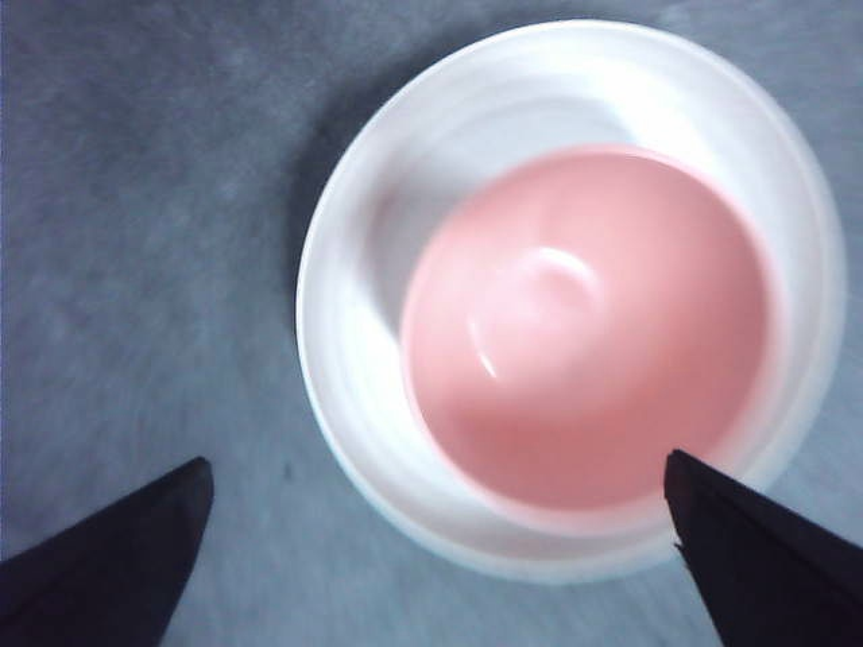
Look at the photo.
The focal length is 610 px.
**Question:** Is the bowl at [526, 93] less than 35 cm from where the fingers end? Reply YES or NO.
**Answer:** YES.

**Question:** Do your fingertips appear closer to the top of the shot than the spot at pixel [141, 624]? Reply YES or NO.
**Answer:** YES.

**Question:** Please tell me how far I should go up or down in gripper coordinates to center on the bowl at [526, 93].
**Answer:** 7.1 cm up.

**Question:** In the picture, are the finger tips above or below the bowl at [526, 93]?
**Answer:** Below.

